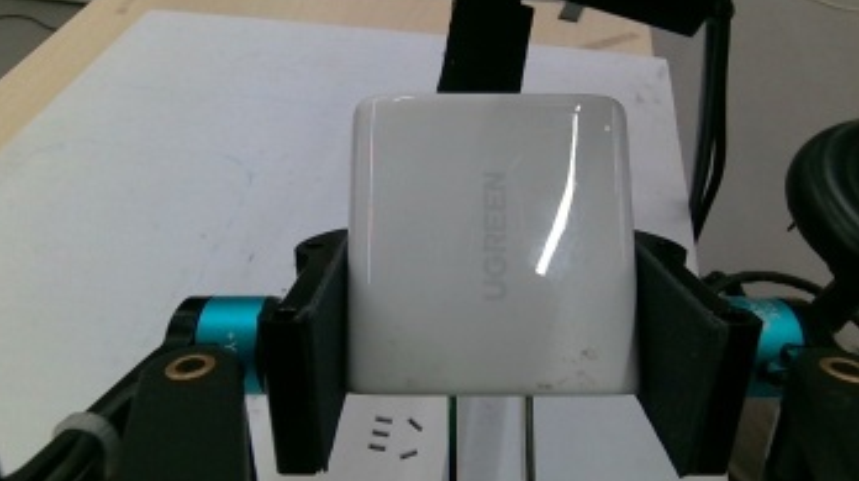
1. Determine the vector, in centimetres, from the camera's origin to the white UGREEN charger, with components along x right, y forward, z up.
(0.9, 9.1, -0.3)
